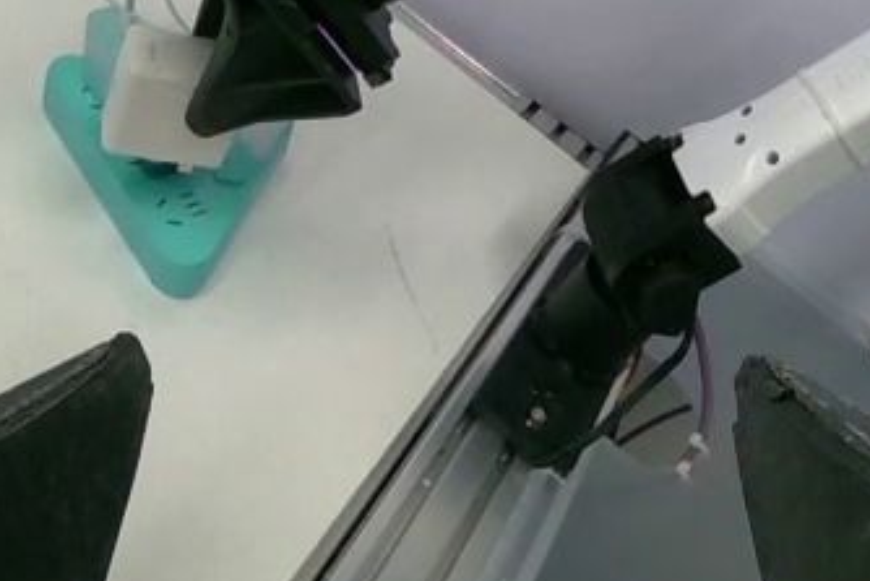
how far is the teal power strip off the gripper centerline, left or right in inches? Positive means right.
-5.9

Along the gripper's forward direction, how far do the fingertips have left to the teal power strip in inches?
10.3

